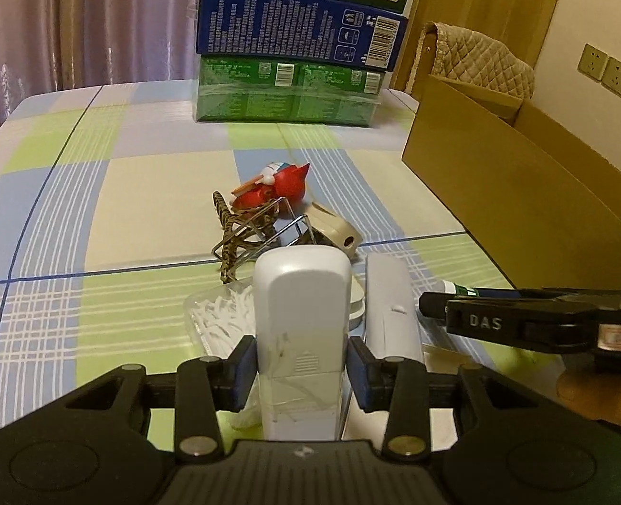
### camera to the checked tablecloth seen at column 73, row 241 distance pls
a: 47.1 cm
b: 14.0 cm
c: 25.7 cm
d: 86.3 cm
c

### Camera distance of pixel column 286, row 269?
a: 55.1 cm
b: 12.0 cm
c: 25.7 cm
b

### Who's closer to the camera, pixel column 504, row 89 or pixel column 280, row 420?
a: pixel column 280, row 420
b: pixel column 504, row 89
a

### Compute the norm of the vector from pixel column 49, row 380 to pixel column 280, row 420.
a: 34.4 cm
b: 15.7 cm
b

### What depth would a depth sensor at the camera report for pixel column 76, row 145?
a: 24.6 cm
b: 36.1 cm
b

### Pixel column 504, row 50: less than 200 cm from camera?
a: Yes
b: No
a

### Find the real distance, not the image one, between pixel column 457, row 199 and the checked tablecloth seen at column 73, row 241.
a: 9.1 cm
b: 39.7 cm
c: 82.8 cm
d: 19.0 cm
b

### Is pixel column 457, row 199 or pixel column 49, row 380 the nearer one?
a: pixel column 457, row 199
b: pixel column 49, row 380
b

